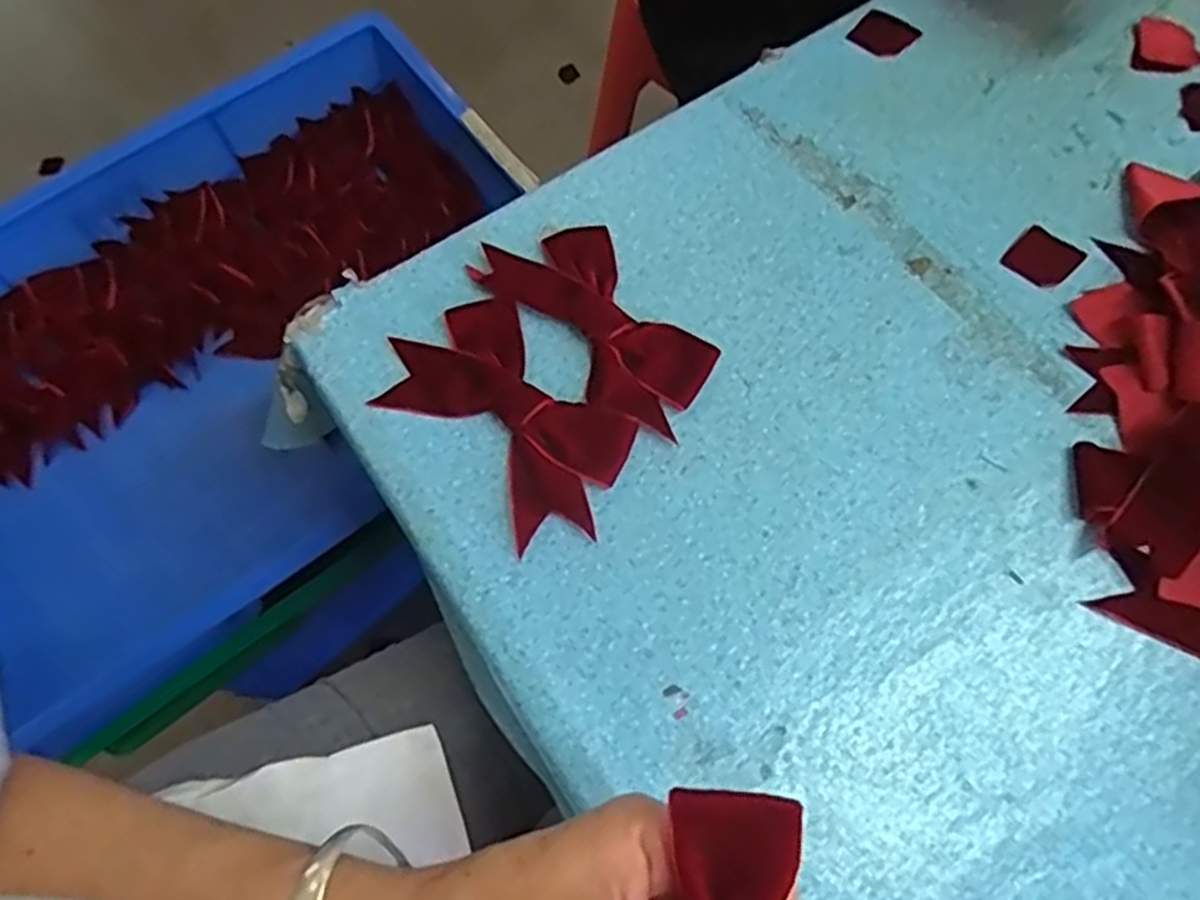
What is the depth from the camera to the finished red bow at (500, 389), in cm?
42.3
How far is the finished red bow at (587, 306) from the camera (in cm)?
44.7
